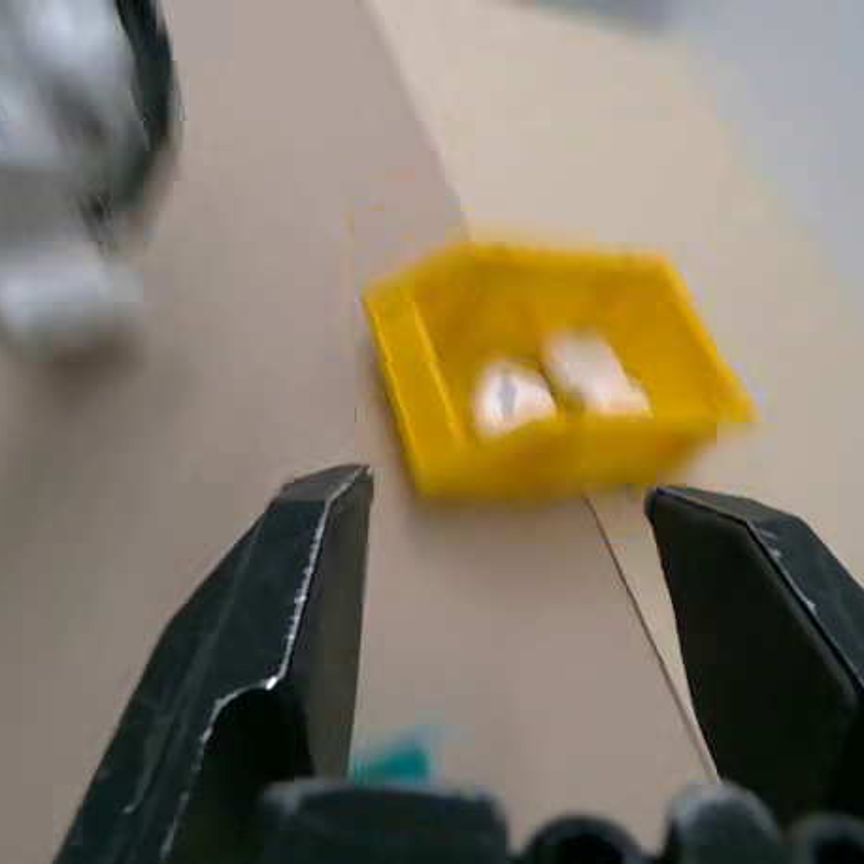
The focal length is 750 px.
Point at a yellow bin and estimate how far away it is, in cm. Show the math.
Position in the image: (481, 302)
Opposite edges: (545, 249), (578, 492)
Size in pixels = √((578 − 545)² + (492 − 249)²) = 245 px
True size ≈ 12.3 cm
Depth = focal length × true size ÷ size in pixels = 750 × 12.3 ÷ 245 = 37.7 cm
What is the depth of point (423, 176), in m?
0.489
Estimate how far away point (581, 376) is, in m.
0.414
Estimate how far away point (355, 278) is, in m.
0.407
